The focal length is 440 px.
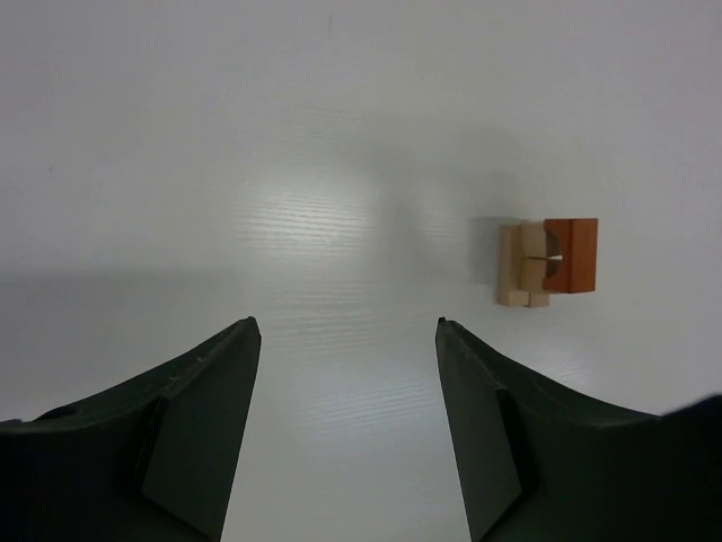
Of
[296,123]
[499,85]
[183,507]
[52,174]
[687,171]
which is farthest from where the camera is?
[687,171]

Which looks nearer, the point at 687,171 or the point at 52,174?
the point at 52,174

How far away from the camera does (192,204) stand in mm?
298

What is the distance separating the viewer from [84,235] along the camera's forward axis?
0.903 ft

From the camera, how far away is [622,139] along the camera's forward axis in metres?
0.45

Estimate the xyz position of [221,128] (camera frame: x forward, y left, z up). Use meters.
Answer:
(0.301, 0.098, 0.098)

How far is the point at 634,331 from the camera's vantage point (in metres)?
0.49

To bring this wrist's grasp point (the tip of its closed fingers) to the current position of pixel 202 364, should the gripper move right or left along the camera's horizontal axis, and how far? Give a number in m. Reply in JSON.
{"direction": "left", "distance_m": 0.030}

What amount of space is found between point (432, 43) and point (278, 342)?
10.56 inches

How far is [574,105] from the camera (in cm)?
42.4

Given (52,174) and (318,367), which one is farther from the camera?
(318,367)

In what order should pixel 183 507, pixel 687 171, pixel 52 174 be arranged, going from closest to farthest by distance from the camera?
pixel 183 507 < pixel 52 174 < pixel 687 171

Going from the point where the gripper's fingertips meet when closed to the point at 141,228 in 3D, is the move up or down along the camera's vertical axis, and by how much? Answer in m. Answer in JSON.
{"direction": "up", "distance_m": 0.047}

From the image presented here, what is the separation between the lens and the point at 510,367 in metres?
0.10

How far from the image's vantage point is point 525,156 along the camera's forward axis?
0.41m

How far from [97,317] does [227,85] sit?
0.18 metres

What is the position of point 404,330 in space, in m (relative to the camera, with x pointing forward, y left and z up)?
(0.375, -0.033, -0.050)

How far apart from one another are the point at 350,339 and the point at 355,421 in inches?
2.79

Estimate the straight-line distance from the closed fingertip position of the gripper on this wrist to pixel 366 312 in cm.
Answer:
21.0

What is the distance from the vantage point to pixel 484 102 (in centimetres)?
38.2

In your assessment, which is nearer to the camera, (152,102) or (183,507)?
(183,507)

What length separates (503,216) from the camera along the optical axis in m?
0.40

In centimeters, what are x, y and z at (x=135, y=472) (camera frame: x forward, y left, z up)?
(7.0, 3.7, -3.2)

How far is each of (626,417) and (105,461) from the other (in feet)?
0.24

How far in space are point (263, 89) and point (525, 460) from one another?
11.93 inches

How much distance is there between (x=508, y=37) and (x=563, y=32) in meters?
0.07

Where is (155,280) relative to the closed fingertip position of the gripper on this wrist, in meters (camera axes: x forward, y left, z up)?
(0.145, 0.134, 0.012)
